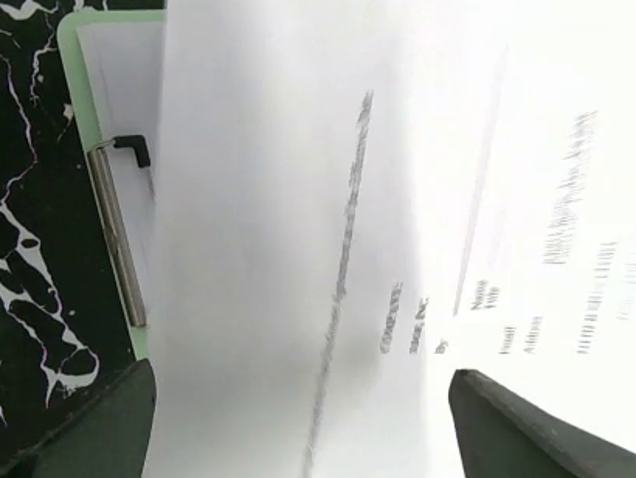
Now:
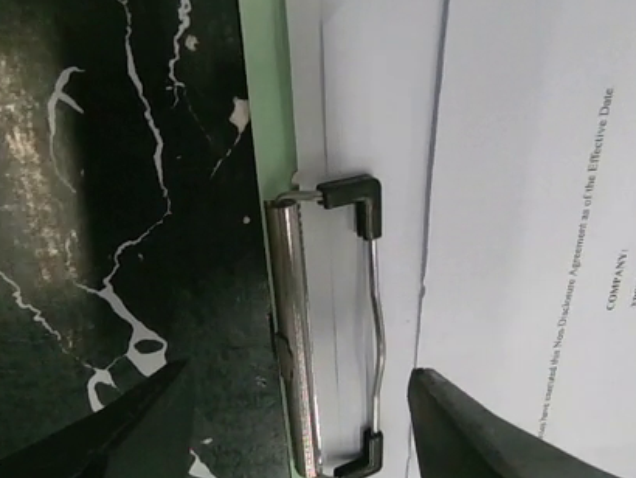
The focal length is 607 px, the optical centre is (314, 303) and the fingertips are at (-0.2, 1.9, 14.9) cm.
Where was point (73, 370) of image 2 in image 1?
out of view
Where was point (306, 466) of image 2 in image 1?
[135, 318]
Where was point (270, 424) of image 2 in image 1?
[110, 297]
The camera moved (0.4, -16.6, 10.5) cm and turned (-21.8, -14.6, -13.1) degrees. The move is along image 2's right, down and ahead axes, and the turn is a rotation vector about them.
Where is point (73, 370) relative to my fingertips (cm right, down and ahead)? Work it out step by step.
In image 1: out of view, so can't triangulate
Depth by eye ≈ 16.0 cm
Right of the camera = (x - centre x) · depth / focal length = (73 - 314) · 16.0 / 607 = -6.4 cm
Down from the camera = (y - centre y) · depth / focal length = (370 - 303) · 16.0 / 607 = 1.8 cm
From the fingertips = (right, down, depth) - fingertips = (-6.4, 1.8, 16.0) - (-0.2, 1.9, 14.9) = (-6.2, -0.1, 1.1) cm
Between the fingers? no
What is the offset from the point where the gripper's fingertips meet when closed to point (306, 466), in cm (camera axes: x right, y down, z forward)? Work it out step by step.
In image 1: (135, 318)
Lens distortion: small
Corrected for the turn = (135, 318) rotated by (21.8, 14.6, 13.1) degrees = (317, 57)
Disparity in y = 57 - 466 = -409 px
Pixels from centre = 57 - 303 = -246 px
Depth = (focal length · move down - pixels from centre · move ahead) / disparity = (607 · (-16.6) - (-246) · 10.5) / (-409) = (-10076.2 - (-2583)) / (-409) = -7493.2 / (-409) = 18.3 cm
Right of the camera = (x - centre x) · depth / focal length = (306 - 314) · 18.3 / 607 = -0.2 cm
Down from the camera = (y - centre y) · depth / focal length = (466 - 303) · 18.3 / 607 = 4.9 cm
From the fingertips = (right, down, depth) - fingertips = (-0.2, 4.9, 18.3) - (-0.2, 1.9, 14.9) = (0.0, 3.0, 3.4) cm
Between the fingers? no
